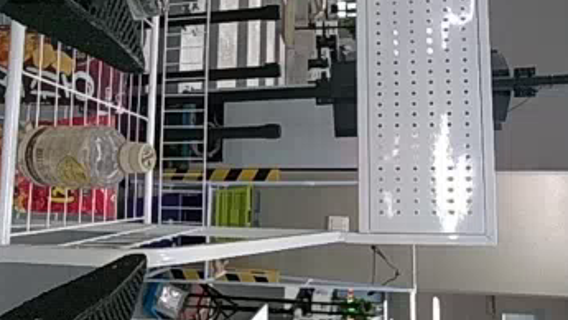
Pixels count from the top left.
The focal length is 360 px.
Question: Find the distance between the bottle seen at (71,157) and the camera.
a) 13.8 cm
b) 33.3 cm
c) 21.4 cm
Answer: b)

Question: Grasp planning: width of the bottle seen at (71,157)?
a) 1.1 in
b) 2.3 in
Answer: b)

